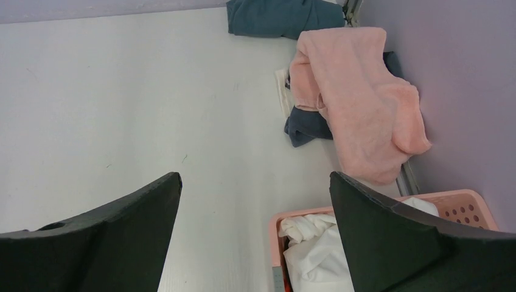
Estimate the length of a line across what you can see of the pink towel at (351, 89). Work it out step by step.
Real size ≈ 29.3 cm
Opposite edges: (319, 30), (397, 174)
Size in the image = sqrt((397 - 319)^2 + (174 - 30)^2) = 164 px
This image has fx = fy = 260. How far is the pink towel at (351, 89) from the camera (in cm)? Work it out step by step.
Depth = focal length * real size / size in the image = 260 * 29.3 / 164 = 46.5 cm
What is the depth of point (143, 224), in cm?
10.2
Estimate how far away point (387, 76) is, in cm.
48.8
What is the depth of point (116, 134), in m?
0.493
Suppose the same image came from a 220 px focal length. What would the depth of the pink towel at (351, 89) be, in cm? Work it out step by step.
Depth = focal length * real size / size in the image = 220 * 29.3 / 164 = 39.3 cm
